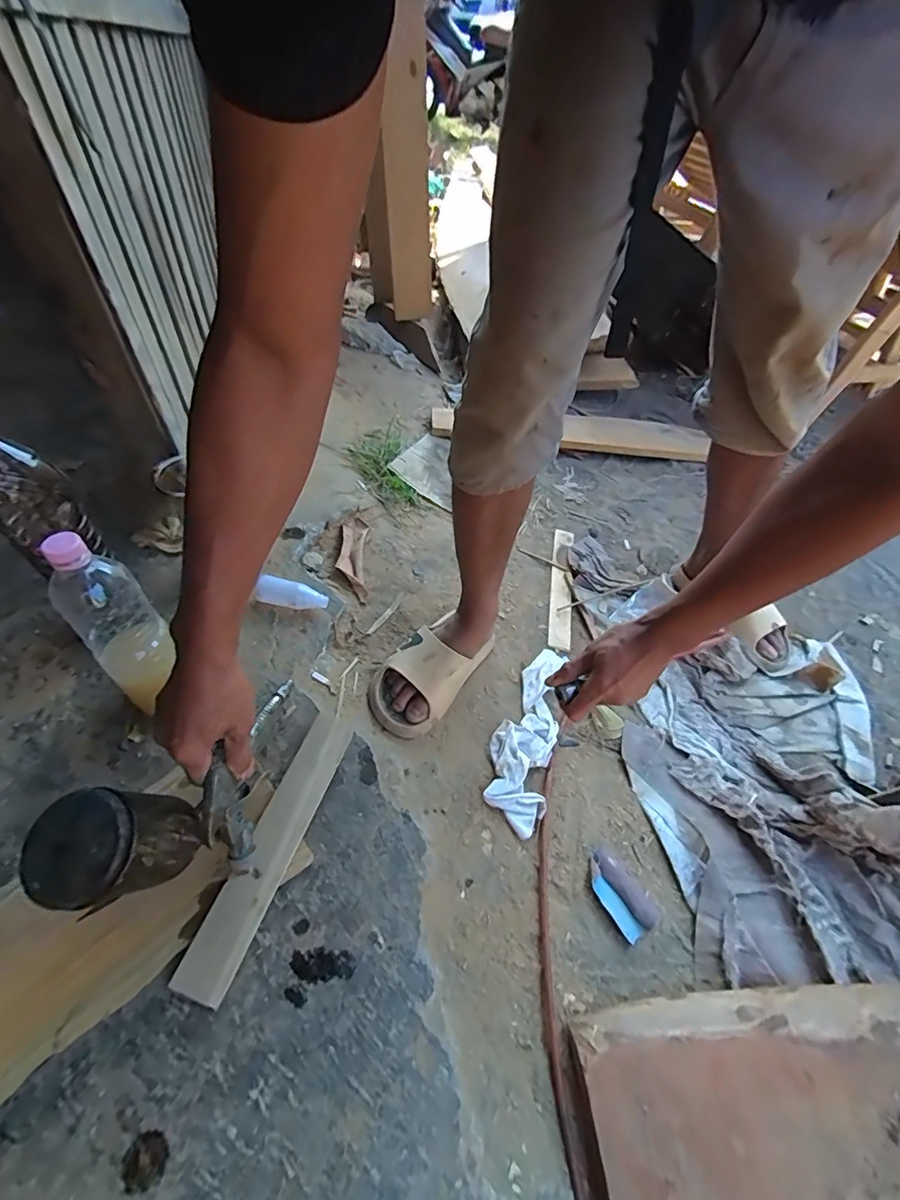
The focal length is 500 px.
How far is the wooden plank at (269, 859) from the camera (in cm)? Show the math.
Endpoints: (336, 715), (192, 999)
True size ≈ 34.5 cm
Size in the image = √((336 − 192)² + (999 − 715)²) = 318 px
Depth = focal length × true size / size in the image = 500 × 34.5 / 318 = 54.2 cm
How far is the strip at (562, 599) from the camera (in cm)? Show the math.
Endpoints: (562, 530), (558, 652)
True size ≈ 24.2 cm
Size in the image = √((562 − 558)² + (652 − 530)²) = 122 px
Depth = focal length × true size / size in the image = 500 × 24.2 / 122 = 99.2 cm
